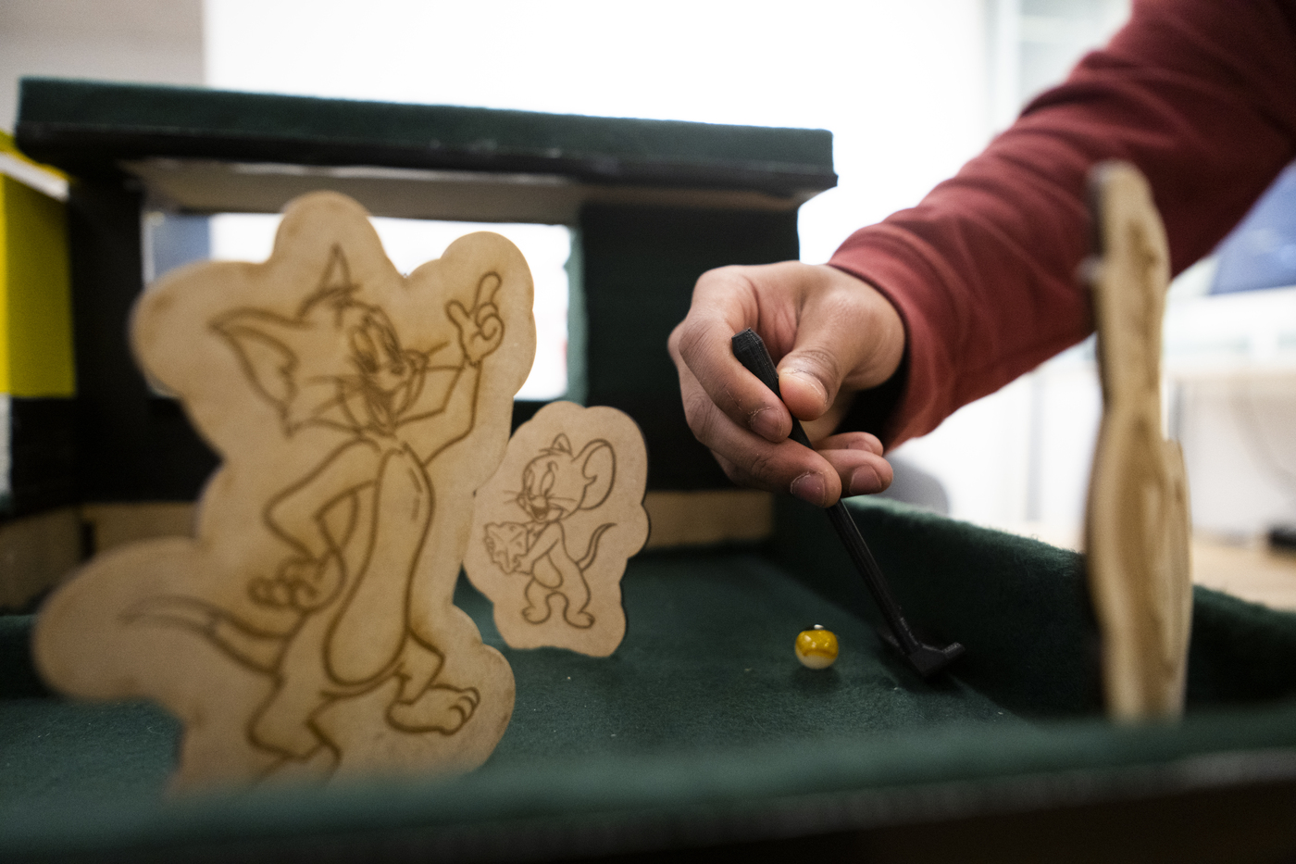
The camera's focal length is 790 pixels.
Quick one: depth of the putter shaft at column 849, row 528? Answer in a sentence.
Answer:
The depth at the putter shaft at column 849, row 528 is 32.1 centimetres.
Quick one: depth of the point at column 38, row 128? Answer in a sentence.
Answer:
The depth at the point at column 38, row 128 is 38.1 centimetres.
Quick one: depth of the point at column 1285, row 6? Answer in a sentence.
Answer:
The depth at the point at column 1285, row 6 is 36.5 centimetres.
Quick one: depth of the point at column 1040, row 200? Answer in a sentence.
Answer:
The depth at the point at column 1040, row 200 is 40.9 centimetres.
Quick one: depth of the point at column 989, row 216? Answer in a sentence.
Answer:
The depth at the point at column 989, row 216 is 41.1 centimetres.
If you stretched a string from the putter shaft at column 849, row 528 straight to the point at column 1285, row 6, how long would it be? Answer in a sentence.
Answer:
The straight-line distance between the putter shaft at column 849, row 528 and the point at column 1285, row 6 is 32.1 centimetres.
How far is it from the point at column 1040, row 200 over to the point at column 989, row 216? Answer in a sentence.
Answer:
The straight-line distance between the point at column 1040, row 200 and the point at column 989, row 216 is 2.7 centimetres.
